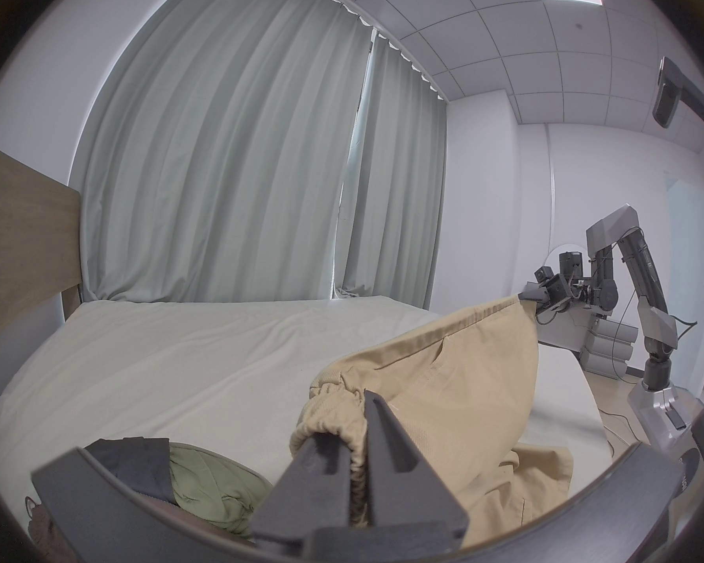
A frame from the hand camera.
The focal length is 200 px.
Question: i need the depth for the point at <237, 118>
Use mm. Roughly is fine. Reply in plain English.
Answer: 796 mm.

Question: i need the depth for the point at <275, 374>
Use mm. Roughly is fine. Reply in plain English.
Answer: 440 mm.

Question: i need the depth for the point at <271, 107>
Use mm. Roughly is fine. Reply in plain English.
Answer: 886 mm.

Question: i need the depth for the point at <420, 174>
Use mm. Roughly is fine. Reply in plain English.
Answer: 1797 mm.

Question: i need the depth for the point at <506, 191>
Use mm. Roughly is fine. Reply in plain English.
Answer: 1710 mm.

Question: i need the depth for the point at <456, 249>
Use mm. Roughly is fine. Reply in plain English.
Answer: 2071 mm.

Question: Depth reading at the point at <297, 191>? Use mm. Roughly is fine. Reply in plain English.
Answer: 1119 mm from the camera.

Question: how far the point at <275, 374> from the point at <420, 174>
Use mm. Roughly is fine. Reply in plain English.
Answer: approx 2034 mm

